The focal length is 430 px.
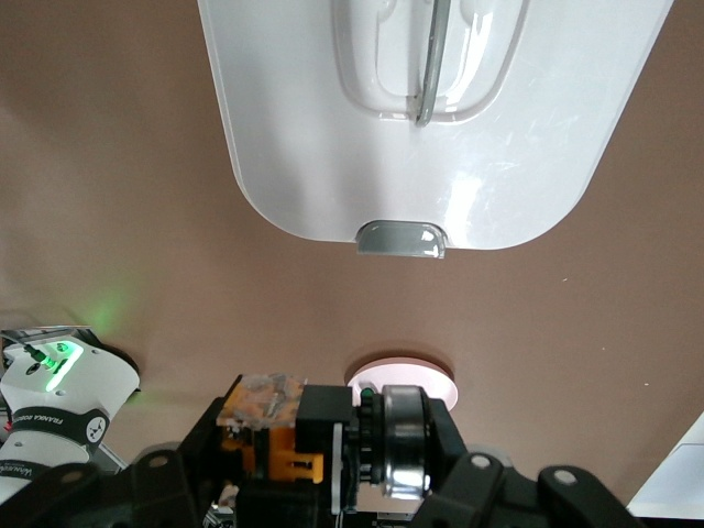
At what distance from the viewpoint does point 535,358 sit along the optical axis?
25.19 inches

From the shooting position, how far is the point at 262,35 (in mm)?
226

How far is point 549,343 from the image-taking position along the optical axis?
61.3 cm

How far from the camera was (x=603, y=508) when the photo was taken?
93mm

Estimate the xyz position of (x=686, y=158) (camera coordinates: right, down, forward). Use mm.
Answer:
(325, -108, 415)

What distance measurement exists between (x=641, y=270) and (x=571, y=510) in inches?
20.42

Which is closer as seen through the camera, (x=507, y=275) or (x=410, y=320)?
(x=507, y=275)

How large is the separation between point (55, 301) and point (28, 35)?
386 millimetres

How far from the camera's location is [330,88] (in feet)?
0.796

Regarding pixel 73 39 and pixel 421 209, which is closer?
pixel 421 209

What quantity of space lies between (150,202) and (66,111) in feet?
0.386

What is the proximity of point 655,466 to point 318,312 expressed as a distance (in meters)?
0.787

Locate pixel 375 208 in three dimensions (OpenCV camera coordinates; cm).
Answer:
(1.4, -4.2, 29.4)

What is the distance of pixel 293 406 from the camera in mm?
136

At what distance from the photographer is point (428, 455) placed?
0.436 ft

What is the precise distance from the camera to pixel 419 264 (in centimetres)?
52.5

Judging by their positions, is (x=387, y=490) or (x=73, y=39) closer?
(x=387, y=490)
